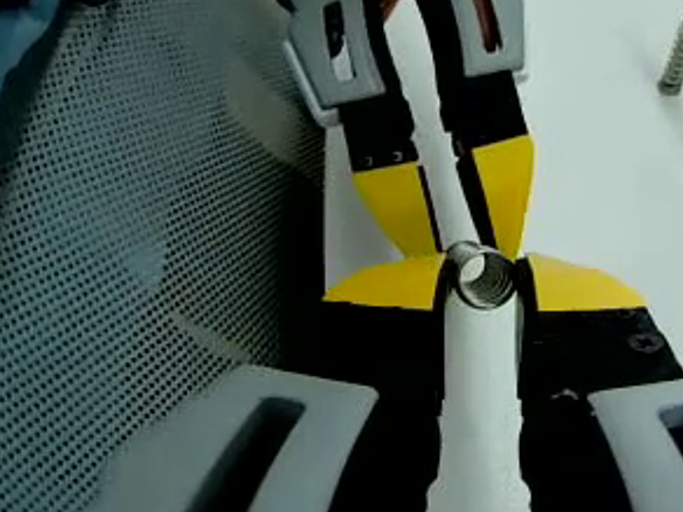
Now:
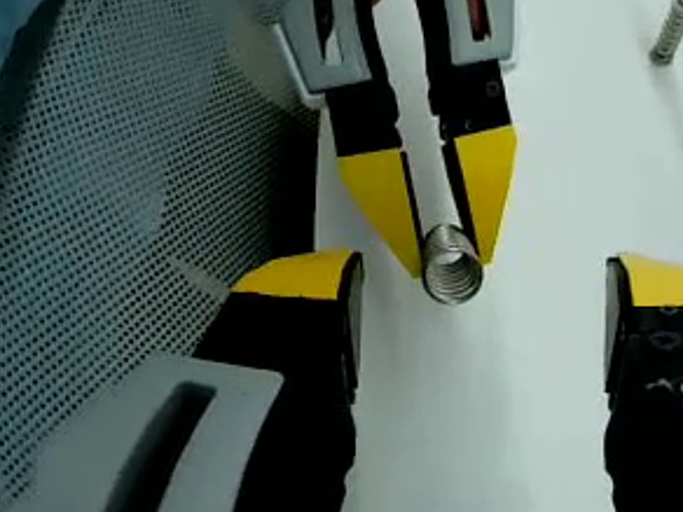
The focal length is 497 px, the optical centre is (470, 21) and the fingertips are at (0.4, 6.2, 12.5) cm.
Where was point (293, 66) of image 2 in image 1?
[305, 83]
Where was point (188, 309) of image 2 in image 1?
[193, 367]
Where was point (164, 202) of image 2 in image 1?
[165, 254]
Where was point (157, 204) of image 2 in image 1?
[158, 256]
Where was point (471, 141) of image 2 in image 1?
[489, 151]
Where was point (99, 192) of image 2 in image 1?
[95, 243]
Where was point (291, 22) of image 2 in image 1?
[301, 39]
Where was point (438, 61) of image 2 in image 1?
[450, 77]
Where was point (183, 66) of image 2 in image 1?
[181, 115]
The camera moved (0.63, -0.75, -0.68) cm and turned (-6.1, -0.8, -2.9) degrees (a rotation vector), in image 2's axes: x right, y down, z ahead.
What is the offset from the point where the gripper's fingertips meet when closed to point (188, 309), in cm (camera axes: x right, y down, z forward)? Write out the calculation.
Match in image 1: (193, 367)
Lens distortion: too large to triangulate
Depth by eye ≈ 18.0 cm
Right of the camera ≈ -13.5 cm
Down from the camera ≈ 13.8 cm
From the fingertips = (right, down, depth) - fingertips = (-13.5, 13.8, 18.0) - (0.4, 6.2, 12.5) = (-13.9, 7.6, 5.5) cm
Would the fingertips close on that exact spot? no
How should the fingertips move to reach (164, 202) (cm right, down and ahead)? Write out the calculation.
Match in image 1: (165, 254)
Lens distortion: too large to triangulate
Depth by eye ≈ 19.8 cm
Right of the camera ≈ -15.0 cm
Down from the camera ≈ 8.8 cm
From the fingertips = (right, down, depth) - fingertips = (-15.0, 8.8, 19.8) - (0.4, 6.2, 12.5) = (-15.4, 2.6, 7.3) cm
Would the fingertips close on that exact spot? no
